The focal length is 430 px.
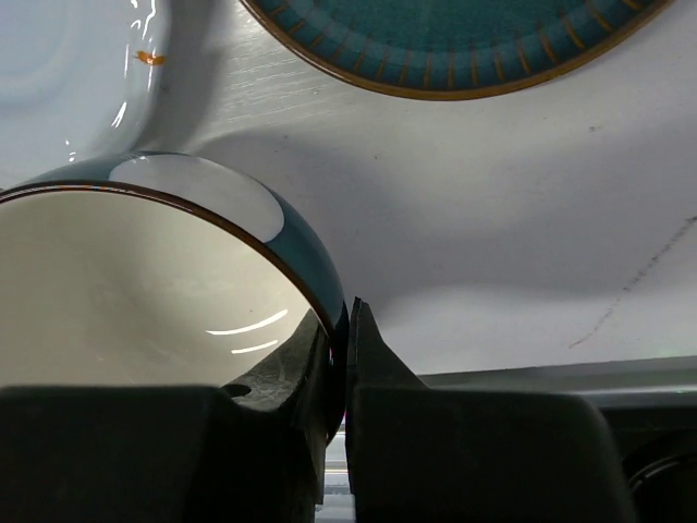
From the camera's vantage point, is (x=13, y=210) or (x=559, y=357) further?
(x=559, y=357)

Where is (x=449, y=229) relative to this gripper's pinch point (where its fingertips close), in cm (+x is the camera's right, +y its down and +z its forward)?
(3.8, -2.9, 0.1)

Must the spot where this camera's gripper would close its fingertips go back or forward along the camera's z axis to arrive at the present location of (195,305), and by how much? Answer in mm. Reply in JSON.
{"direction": "forward", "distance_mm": 20}

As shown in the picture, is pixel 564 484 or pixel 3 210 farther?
pixel 3 210

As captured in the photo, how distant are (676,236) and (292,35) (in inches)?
5.28

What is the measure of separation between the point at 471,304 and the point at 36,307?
15.4 cm

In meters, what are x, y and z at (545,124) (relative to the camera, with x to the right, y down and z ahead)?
(0.056, -0.040, 0.127)

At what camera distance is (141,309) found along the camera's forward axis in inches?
6.55

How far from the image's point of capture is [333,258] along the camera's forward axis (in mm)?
166

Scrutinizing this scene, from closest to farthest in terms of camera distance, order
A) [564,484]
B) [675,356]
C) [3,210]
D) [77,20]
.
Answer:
1. [564,484]
2. [3,210]
3. [77,20]
4. [675,356]

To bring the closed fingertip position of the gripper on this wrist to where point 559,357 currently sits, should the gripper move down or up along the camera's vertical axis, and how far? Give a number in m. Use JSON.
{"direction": "down", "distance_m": 0.021}

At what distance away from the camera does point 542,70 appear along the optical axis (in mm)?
111

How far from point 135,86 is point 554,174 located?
0.13 metres

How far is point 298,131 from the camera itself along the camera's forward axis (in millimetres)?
143

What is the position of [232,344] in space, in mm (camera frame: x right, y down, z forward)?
(-50, 35, 173)

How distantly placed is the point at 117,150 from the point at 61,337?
69 mm

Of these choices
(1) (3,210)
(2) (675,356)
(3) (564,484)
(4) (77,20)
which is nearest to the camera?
(3) (564,484)

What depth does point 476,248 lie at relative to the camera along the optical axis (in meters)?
0.15

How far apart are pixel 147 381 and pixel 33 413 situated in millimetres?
151

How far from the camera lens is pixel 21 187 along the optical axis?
0.10m

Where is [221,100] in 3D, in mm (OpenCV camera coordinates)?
(-46, -53, 143)

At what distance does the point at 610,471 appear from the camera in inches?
1.18

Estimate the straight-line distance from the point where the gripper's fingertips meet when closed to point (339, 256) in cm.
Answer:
2.5

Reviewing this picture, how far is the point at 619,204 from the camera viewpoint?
5.29 inches

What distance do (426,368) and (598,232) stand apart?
0.09 m

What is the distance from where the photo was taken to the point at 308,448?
0.218ft

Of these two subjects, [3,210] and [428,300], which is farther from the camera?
[428,300]
